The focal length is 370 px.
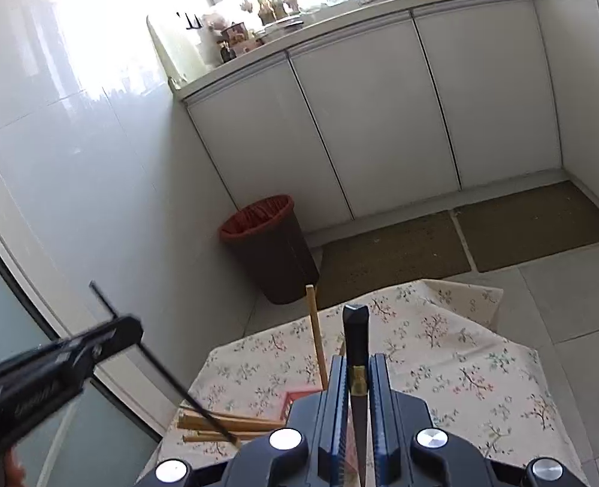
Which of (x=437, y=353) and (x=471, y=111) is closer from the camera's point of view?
(x=437, y=353)

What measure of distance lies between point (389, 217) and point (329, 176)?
274 millimetres

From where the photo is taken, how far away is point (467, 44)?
937 millimetres

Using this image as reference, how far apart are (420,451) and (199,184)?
1.218 meters

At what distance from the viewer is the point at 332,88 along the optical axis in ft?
3.626

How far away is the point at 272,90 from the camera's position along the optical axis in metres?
1.137

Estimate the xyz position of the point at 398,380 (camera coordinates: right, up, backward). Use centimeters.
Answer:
(13.8, -19.5, -48.8)

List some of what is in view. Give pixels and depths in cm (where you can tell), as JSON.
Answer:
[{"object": "pink basket", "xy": [287, 399]}, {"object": "floral tablecloth", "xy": [462, 385], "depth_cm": 43.0}]

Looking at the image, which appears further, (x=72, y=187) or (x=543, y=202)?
(x=543, y=202)

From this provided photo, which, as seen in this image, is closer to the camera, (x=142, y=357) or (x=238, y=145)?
(x=142, y=357)

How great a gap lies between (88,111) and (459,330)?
949mm

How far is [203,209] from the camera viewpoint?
3.924ft

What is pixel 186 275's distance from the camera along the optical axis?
40.51 inches

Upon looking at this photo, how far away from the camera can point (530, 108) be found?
992mm

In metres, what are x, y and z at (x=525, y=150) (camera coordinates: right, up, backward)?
(0.761, 0.344, -1.076)

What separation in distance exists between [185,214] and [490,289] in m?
0.866

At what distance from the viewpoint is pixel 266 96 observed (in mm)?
1152

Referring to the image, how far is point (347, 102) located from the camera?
1.120 meters
